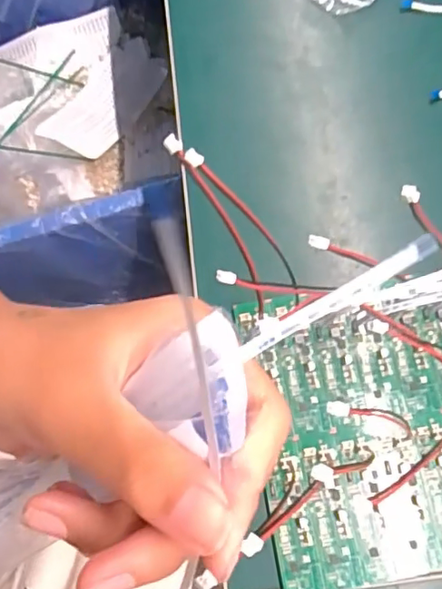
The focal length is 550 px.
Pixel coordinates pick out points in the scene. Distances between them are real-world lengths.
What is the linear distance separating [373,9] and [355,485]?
0.32m

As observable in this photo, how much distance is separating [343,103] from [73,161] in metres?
0.41

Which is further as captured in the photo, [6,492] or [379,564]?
[379,564]

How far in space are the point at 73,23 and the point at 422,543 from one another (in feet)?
2.46

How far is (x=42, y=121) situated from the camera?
701 mm

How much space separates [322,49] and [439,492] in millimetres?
298

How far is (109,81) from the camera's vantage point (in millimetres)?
746

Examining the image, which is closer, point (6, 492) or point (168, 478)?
point (168, 478)

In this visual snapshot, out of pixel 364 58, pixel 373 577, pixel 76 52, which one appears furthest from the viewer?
pixel 76 52

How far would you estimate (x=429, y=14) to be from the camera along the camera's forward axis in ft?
1.27

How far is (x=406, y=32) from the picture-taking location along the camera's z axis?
15.16 inches

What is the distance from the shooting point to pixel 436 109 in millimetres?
370

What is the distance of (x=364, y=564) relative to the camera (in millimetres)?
289

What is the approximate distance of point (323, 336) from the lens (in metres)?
0.33

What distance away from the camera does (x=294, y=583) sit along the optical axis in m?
0.29

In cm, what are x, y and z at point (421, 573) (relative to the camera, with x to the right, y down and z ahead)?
(11.0, 15.2, 28.7)

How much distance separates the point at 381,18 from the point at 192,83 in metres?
0.14

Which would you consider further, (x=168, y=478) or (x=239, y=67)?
(x=239, y=67)

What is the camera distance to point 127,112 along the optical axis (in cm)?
73.9

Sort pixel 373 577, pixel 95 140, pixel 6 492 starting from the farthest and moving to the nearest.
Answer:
pixel 95 140
pixel 373 577
pixel 6 492

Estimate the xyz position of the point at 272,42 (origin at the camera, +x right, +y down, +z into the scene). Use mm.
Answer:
(37, -174, 384)

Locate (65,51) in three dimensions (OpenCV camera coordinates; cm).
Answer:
(-20.3, -32.0, 75.1)

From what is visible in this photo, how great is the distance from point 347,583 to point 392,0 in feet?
1.25
